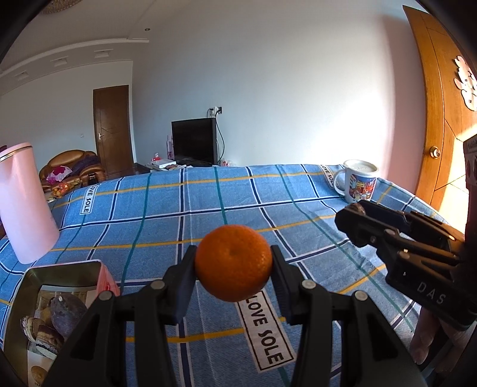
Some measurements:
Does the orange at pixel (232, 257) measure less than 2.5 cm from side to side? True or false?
False.
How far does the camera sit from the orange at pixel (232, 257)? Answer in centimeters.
9.0
